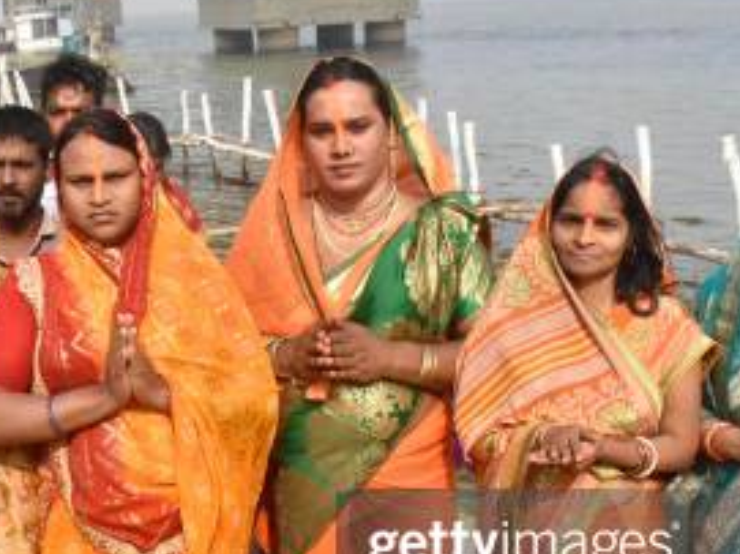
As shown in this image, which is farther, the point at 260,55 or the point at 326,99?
the point at 260,55

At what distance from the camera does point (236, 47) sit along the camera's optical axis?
54650 mm

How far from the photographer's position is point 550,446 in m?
2.42

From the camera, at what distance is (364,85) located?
8.42 ft

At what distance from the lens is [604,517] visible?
8.30ft

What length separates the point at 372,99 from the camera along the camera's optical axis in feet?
8.51

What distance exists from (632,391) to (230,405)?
883mm

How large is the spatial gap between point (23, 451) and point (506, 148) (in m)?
25.5

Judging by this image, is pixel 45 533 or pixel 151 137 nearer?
pixel 45 533

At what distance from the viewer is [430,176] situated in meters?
2.74

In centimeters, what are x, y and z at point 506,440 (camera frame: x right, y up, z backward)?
(30, -37, -253)

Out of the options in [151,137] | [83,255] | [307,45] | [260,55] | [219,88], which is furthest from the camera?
[307,45]

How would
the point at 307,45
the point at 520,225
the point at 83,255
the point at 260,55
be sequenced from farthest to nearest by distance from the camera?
the point at 307,45 > the point at 260,55 > the point at 520,225 > the point at 83,255

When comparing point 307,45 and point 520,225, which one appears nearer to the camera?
point 520,225

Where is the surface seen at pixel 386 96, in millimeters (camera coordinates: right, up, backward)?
(30, 416, -2629)

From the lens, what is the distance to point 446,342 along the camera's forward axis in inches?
106

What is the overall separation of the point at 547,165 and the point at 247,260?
2231 centimetres

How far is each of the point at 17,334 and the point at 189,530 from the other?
582mm

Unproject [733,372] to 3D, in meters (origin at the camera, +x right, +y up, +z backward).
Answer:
(0.81, -0.22, -2.63)

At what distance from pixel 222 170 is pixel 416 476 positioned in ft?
66.9

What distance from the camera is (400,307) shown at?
263 cm

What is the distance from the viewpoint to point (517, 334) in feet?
8.38

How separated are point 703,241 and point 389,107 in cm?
1503
